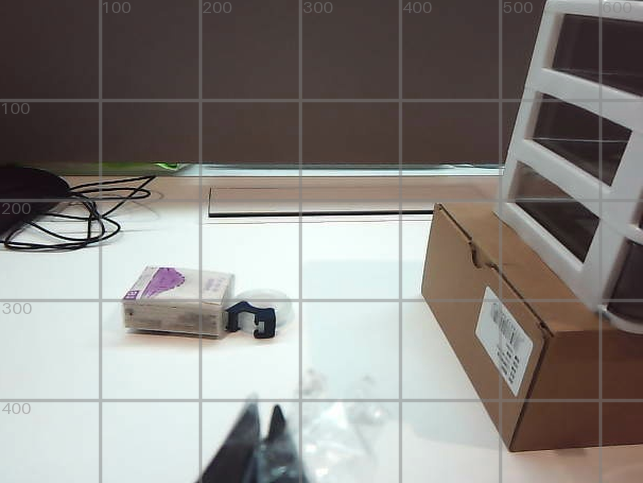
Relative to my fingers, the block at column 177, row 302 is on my left.
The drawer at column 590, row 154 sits 30.3 cm from the gripper's fingertips.
